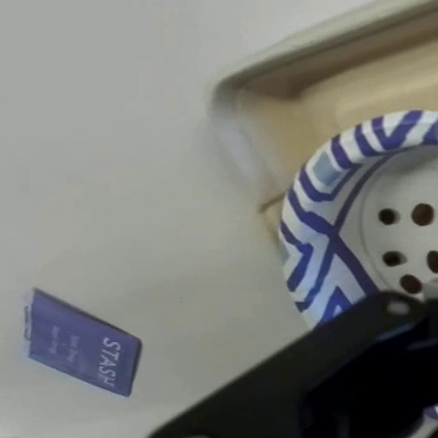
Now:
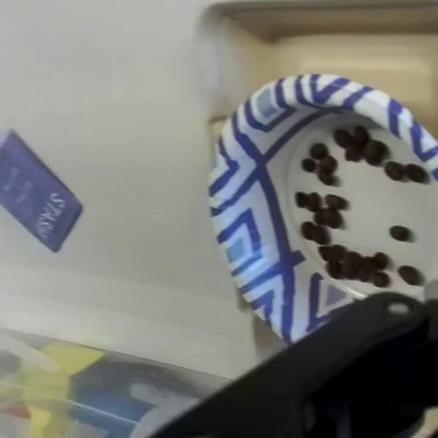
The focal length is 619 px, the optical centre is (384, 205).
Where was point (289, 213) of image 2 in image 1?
[380, 277]
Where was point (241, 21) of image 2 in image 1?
[257, 87]
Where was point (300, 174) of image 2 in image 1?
[380, 231]
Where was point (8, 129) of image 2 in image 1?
[31, 289]
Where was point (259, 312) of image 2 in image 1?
hidden
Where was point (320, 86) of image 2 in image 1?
[388, 129]
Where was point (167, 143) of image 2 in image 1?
[211, 245]
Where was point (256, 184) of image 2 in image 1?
[335, 259]
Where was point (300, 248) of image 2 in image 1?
hidden
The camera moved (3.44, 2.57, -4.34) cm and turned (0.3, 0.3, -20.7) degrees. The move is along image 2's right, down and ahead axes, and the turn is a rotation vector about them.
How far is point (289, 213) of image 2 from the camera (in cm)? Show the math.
Match in image 1: (380, 277)
Lens distortion: small
Without the rotation = (380, 277) rotated by (-0.3, -0.3, 20.7) degrees = (351, 274)
Shift in x = 351 - 289 = 62 px
Pixels from centre = 351 - 384 = -33 px
Depth = (focal length * move right - pixels from centre * move ahead) / shift = (619 * 3.44 - (-33) * (-4.34)) / 62 = (2129.36 - 143.22) / 62 = 1986.14 / 62 = 32.0 cm
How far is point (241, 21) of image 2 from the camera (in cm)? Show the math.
Match in image 1: (257, 87)
Lens distortion: small
Without the rotation = (257, 87) rotated by (-0.3, -0.3, 20.7) degrees = (303, 52)
Shift in x = 303 - 241 = 62 px
Pixels from centre = 303 - 384 = -81 px
Depth = (focal length * move right - pixels from centre * move ahead) / shift = (619 * 3.44 - (-81) * (-4.34)) / 62 = (2129.36 - 351.54) / 62 = 1777.82 / 62 = 28.7 cm
